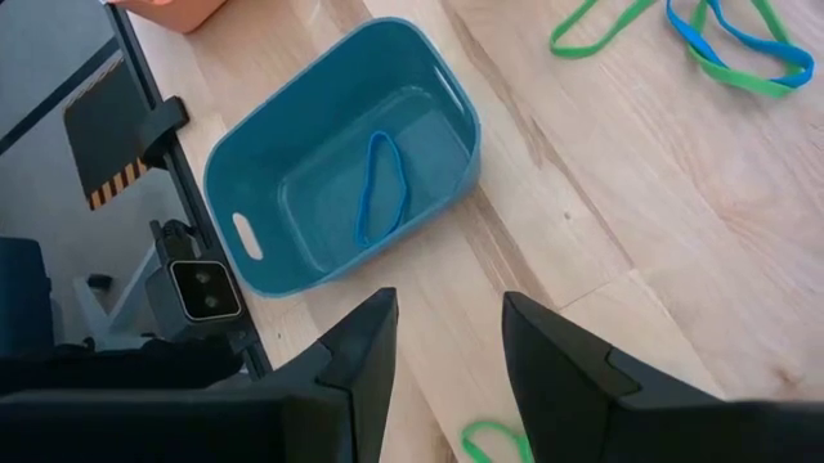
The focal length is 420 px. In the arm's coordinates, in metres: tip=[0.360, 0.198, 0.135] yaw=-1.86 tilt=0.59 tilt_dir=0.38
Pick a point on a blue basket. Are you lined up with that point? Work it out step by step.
Blue basket: at (278, 162)
Spot straight below the gripper: (526, 288)
Error right in the image ≈ -0.156 m
Error up in the image ≈ 0.081 m
Image right, in the arm's axes = (cos(yaw), sin(yaw)) = (cos(-1.86), sin(-1.86)) = (-0.285, -0.958)
Image up, in the arm's axes = (-sin(yaw), cos(yaw)) = (0.958, -0.285)
Move = error right * image right + error up * image up = -0.156 * (-0.285, -0.958) + 0.081 * (0.958, -0.285) = (0.122, 0.126) m
Target = tip + move = (0.360, 0.198) + (0.122, 0.126) = (0.482, 0.324) m
Length of the move = sqrt(0.122^2 + 0.126^2) = 0.175 m
Lined up (within 0.02 m)? 0.175 >= 0.02, so no
